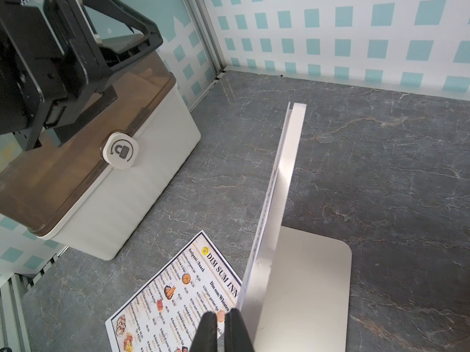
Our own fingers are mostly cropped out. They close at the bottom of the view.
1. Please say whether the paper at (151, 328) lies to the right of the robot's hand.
Nope
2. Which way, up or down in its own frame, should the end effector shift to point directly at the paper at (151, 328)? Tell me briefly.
It's down.
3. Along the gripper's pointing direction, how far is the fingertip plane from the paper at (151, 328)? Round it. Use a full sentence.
The forward offset of the paper at (151, 328) from the gripper's fingertips along the gripper's pointing direction is 16 cm.
